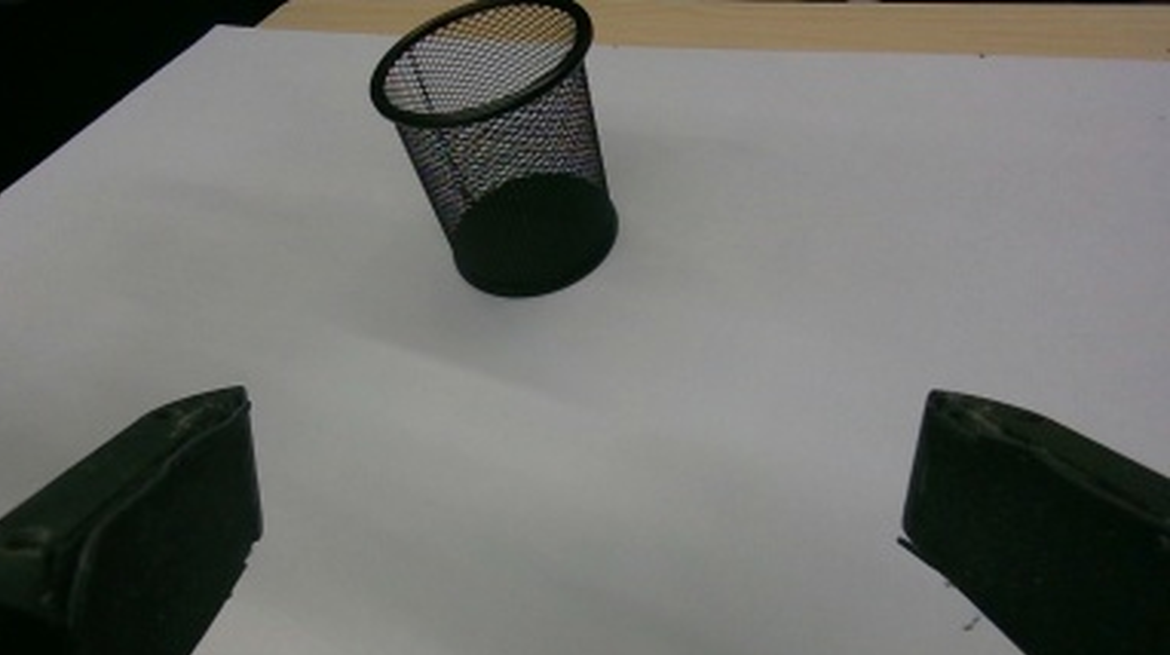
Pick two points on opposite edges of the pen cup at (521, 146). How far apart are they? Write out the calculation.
Actual size ≈ 7.5 cm
Opposite edges: (412, 161), (597, 136)
Size in pixels = √((597 - 412)² + (161 - 136)²) = 187 px
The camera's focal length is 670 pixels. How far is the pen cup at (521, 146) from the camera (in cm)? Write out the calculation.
Depth = focal length × actual size / size in pixels = 670 × 7.5 / 187 = 26.9 cm
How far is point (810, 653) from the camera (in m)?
0.20
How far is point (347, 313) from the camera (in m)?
0.33
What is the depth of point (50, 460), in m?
0.32
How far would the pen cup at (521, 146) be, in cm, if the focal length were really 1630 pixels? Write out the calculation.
Depth = focal length × actual size / size in pixels = 1630 × 7.5 / 187 = 65.4 cm
